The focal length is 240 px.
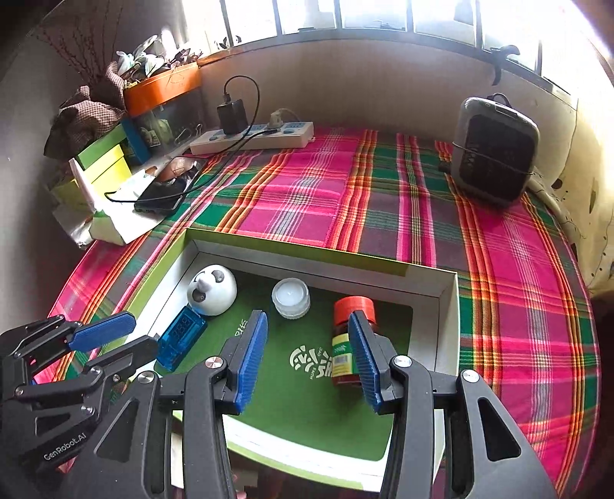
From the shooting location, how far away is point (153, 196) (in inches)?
11.47

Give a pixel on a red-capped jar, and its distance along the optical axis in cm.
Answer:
(343, 355), 12.7 cm

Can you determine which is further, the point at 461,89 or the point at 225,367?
the point at 461,89

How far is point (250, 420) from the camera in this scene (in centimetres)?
12.8

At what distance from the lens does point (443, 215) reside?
0.771ft

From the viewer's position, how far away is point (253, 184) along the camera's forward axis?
29.9 centimetres

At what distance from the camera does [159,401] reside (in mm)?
59

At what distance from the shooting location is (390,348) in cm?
8.6

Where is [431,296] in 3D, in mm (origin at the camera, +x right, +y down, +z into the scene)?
(97, 30, 163)

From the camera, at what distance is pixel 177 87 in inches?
15.59

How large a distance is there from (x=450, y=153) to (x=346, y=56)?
274mm

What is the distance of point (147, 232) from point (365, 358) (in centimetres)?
32.2

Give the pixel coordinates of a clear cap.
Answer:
[291, 298]

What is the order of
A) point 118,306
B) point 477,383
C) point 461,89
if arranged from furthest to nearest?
point 461,89, point 118,306, point 477,383

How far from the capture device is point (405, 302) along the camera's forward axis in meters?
0.171

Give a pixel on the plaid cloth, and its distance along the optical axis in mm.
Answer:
(499, 269), 179 mm

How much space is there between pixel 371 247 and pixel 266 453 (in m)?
0.192

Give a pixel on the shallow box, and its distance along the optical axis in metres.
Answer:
(447, 307), 0.144 metres

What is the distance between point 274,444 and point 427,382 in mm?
113

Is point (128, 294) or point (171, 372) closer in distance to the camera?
point (171, 372)

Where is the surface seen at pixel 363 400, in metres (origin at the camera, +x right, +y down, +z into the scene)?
(0.038, 0.094, 0.131)
